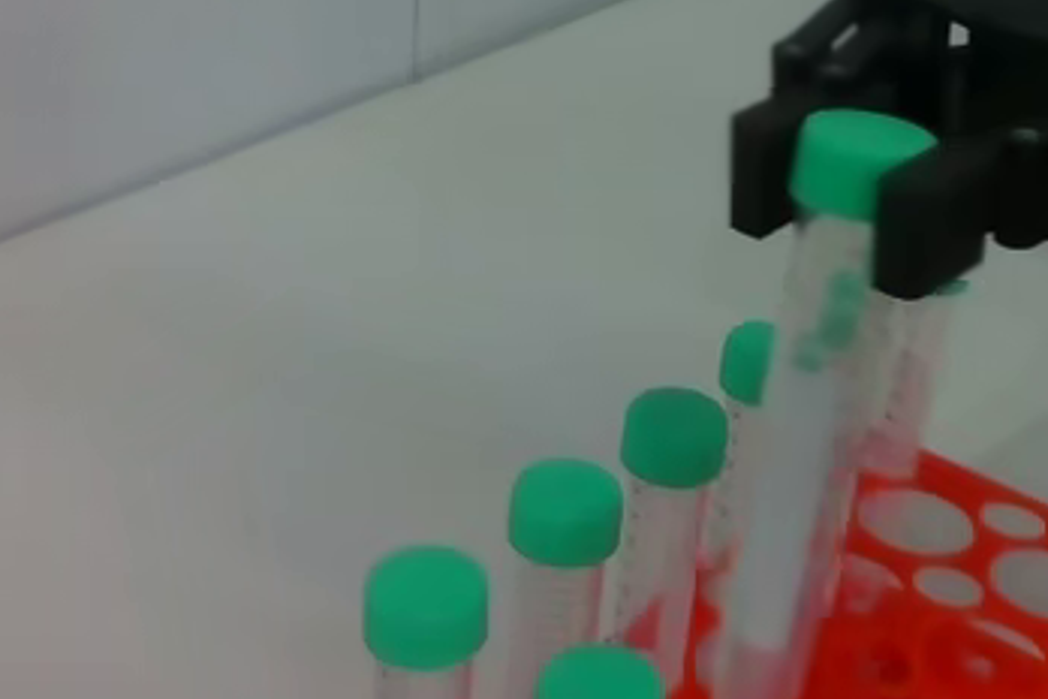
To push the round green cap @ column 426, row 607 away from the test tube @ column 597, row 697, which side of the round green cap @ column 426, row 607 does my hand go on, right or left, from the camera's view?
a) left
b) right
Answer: b
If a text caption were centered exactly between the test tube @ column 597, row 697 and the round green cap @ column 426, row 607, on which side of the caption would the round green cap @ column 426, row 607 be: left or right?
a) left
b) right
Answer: a
